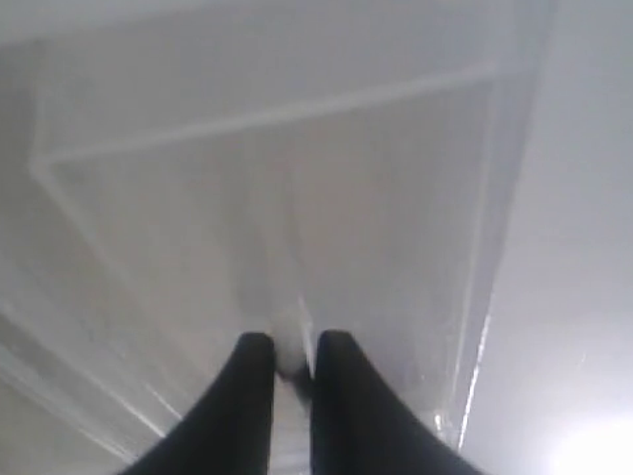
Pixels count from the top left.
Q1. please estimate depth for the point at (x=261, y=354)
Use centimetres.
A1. 11.0 cm

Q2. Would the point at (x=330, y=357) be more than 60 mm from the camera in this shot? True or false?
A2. true

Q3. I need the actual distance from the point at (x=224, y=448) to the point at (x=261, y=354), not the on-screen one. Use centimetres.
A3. 3.0 cm

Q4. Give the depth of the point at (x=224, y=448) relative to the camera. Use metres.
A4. 0.081 m

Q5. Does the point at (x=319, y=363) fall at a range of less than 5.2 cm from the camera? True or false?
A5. false

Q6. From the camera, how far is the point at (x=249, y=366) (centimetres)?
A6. 10.2 cm

